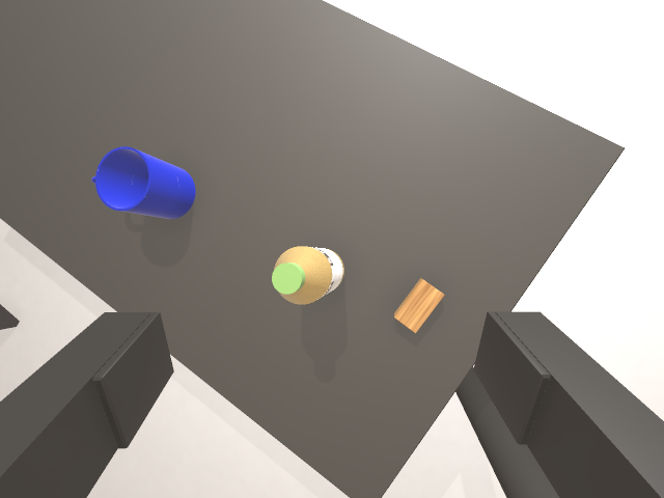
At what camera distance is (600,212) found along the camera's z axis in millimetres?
1152

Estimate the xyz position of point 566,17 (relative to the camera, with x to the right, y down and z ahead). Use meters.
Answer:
(0.903, -0.891, 1.187)

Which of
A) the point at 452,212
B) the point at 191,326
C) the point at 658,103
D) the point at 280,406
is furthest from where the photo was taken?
the point at 658,103

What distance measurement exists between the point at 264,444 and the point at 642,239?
171.5 centimetres

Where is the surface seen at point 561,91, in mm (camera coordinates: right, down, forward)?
(882, -603, 1184)

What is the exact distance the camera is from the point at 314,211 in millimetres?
458

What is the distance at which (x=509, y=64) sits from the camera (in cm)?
122.0

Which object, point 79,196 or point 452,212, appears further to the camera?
point 79,196

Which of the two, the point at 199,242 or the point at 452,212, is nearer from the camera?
the point at 452,212

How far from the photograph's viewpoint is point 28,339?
1624 mm

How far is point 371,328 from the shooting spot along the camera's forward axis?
1.439 ft

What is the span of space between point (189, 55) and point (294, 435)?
0.617 m

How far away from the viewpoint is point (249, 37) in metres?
0.483

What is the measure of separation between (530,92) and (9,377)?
9.304 ft

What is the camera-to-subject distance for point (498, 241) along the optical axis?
0.411 meters

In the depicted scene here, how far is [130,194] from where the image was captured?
0.469 m

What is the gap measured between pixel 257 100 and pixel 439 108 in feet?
0.888

